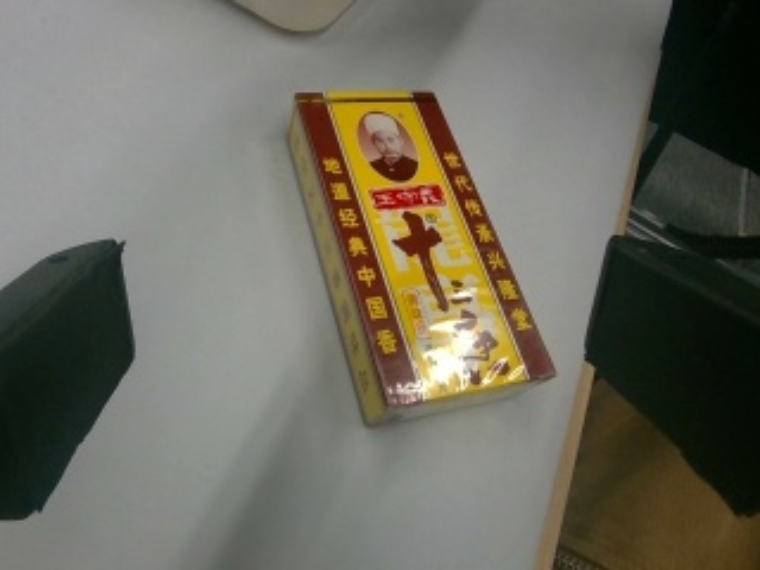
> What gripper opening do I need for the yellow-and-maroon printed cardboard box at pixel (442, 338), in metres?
0.063 metres
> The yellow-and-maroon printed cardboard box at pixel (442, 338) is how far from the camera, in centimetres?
16.0 centimetres
